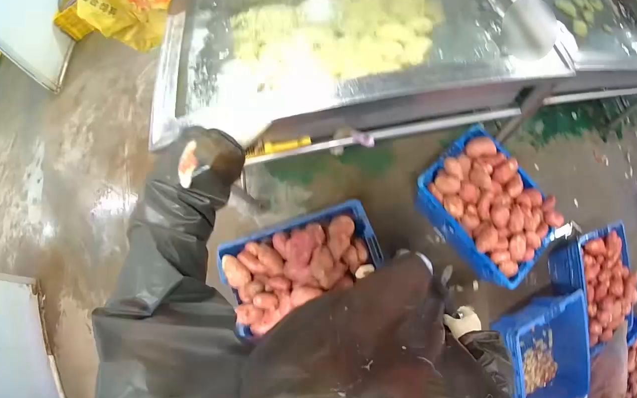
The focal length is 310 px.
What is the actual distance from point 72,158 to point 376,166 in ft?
6.810

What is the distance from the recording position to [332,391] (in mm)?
223

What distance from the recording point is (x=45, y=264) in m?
1.415

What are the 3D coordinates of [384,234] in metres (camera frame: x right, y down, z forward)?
(0.300, 0.163, 1.363)

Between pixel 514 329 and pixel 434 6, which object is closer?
pixel 434 6

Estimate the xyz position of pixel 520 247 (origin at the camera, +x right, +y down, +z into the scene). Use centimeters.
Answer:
(74.7, 19.2, 94.5)

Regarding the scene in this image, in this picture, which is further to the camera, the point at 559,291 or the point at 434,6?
the point at 559,291

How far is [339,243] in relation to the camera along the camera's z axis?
3.451ft

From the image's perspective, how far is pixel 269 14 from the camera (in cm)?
82.7

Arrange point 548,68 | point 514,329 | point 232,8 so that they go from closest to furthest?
point 548,68 → point 232,8 → point 514,329

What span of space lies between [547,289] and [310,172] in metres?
1.319

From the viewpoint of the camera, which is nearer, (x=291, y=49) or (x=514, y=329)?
(x=291, y=49)

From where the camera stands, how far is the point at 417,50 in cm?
86.2

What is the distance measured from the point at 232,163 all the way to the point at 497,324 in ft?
4.363

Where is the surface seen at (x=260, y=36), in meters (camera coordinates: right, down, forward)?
(-0.176, -0.489, 0.817)

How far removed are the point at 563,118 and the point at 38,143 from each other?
4.090 metres

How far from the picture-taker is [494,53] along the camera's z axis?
2.253ft

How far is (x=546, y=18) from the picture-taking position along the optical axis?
0.657m

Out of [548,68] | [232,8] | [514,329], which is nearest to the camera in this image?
[548,68]

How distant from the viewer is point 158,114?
0.680 m

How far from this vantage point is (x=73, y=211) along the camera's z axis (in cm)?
159.2

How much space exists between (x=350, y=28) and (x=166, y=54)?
0.562 meters

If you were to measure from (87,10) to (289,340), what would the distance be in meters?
1.143
